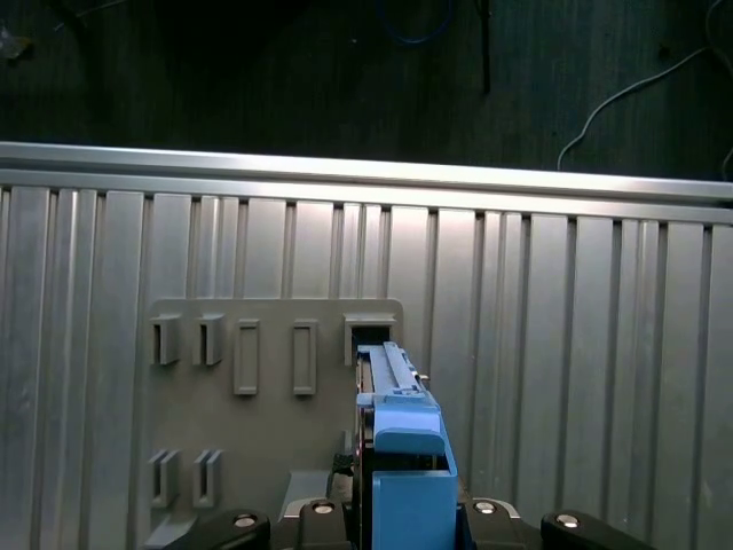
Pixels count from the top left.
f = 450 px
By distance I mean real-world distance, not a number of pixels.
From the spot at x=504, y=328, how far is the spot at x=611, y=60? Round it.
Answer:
1.22 m
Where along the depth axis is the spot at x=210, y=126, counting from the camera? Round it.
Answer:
1.22 m
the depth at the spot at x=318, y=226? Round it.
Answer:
0.38 m
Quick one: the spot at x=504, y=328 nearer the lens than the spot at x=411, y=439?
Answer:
no
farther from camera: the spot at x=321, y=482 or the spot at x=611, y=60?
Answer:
the spot at x=611, y=60
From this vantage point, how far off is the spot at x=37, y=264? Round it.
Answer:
0.37 m
